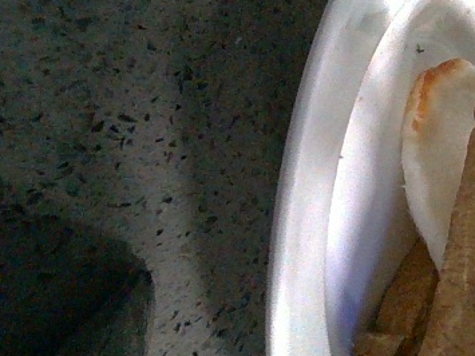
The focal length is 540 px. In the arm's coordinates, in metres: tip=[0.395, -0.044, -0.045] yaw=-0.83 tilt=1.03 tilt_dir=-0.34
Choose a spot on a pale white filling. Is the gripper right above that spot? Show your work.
Pale white filling: at (440, 147)
Where the gripper would land: (236, 267)
Offset right in the image ≈ 0.058 m
Offset up in the image ≈ 0.026 m
Image right, in the arm's axes = (cos(yaw), sin(yaw)) = (cos(-0.83), sin(-0.83)) = (0.675, -0.738)
Image up, in the arm's axes = (-sin(yaw), cos(yaw)) = (0.738, 0.675)
Move = offset right × image right + offset up × image up = 0.058 × (0.675, -0.738) + 0.026 × (0.738, 0.675) = (0.058, -0.025) m
New position = tip + move = (0.395, -0.044) + (0.058, -0.025) = (0.453, -0.069) m
Distance to move = √(0.058² + (-0.025)²) = 0.063 m
Lined up (within 0.02 m)? 0.063 ≥ 0.02, so no
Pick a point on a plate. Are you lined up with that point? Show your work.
Plate: at (321, 186)
Where the gripper would land: (236, 267)
Offset right in the image ≈ -0.009 m (measured parallel to the ground, though from here the point appears right of the landing spot)
Offset up in the image ≈ 0.022 m
Image right, in the arm's axes = (cos(yaw), sin(yaw)) = (cos(-0.83), sin(-0.83)) = (0.675, -0.738)
Image up, in the arm's axes = (-sin(yaw), cos(yaw)) = (0.738, 0.675)
Move = offset right × image right + offset up × image up = -0.009 × (0.675, -0.738) + 0.022 × (0.738, 0.675) = (0.010, 0.021) m
New position = tip + move = (0.395, -0.044) + (0.010, 0.021) = (0.405, -0.023) m
Distance to move = √(0.010² + 0.021²) = 0.023 m
Lined up (within 0.02 m)? 0.023 ≥ 0.02, so no
